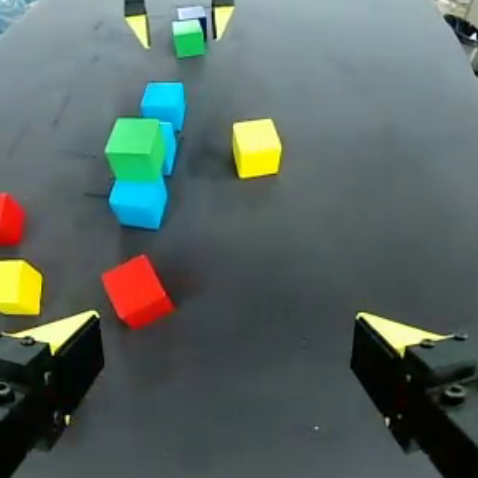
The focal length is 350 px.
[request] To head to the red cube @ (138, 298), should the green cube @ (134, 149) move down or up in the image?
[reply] down
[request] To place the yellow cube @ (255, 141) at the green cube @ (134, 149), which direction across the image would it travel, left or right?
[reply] left
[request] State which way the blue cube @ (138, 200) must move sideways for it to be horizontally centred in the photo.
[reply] right
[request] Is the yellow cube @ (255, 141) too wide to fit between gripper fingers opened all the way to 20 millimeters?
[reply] yes
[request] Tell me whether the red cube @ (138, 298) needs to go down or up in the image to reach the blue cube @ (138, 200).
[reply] up
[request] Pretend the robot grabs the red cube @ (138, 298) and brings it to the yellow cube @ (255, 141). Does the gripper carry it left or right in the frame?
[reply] right
